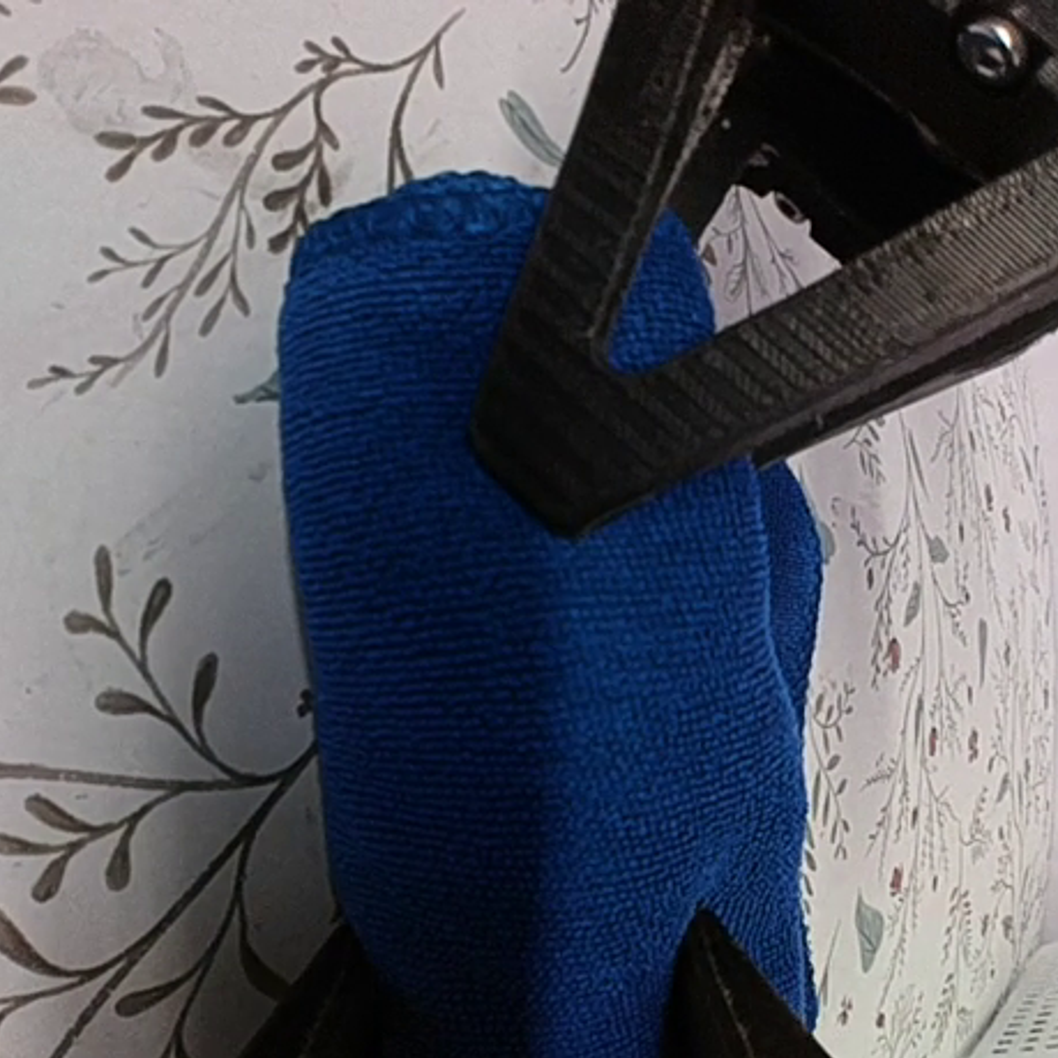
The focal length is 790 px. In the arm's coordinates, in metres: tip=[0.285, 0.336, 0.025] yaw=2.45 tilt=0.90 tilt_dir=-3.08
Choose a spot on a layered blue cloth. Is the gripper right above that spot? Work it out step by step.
Layered blue cloth: pixel (561, 736)
Where the gripper would land: (525, 949)
Gap right in the image ≈ -0.012 m (as if seen from straight overhead; perspective puts the point's pixel right of the landing spot)
Gap up in the image ≈ 0.032 m
Image right, in the arm's axes = (cos(yaw), sin(yaw)) = (cos(2.45), sin(2.45)) = (-0.770, 0.638)
Image up, in the arm's axes = (-sin(yaw), cos(yaw)) = (-0.638, -0.770)
Move = gap right × image right + gap up × image up = -0.012 × (-0.770, 0.638) + 0.032 × (-0.638, -0.770) = (-0.011, -0.032) m
Target = tip + move = (0.285, 0.336) + (-0.011, -0.032) = (0.274, 0.304) m
Distance to move = √((-0.011)² + (-0.032)²) = 0.034 m
Lined up (within 0.02 m)? 0.034 ≥ 0.02, so no
